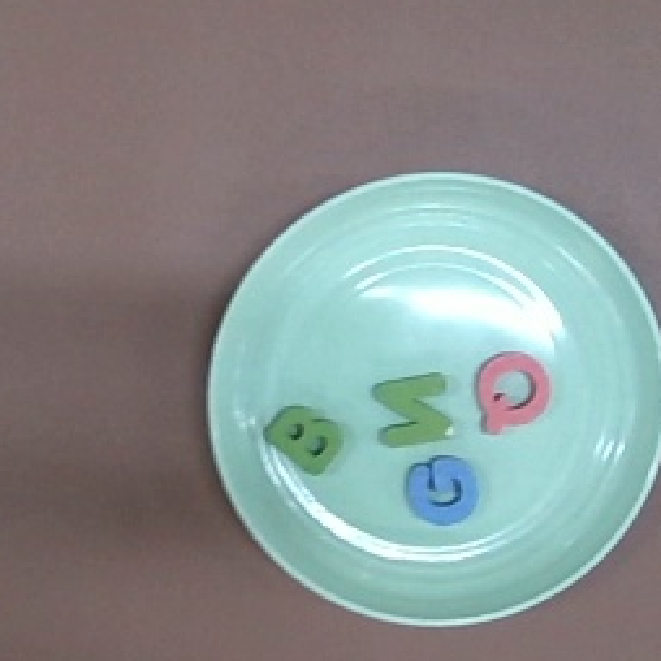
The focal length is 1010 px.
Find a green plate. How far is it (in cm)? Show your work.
Position in the image: (438, 396)
Edge pixels: (439, 173), (439, 623)
Size in the image = 623 − 173 = 450 px
Real size ≈ 19.7 cm
Depth = focal length × real size / size in the image = 1010 × 19.7 / 450 = 44.2 cm
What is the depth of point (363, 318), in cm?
45.3
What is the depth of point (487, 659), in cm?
46.9
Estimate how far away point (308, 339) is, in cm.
45.6
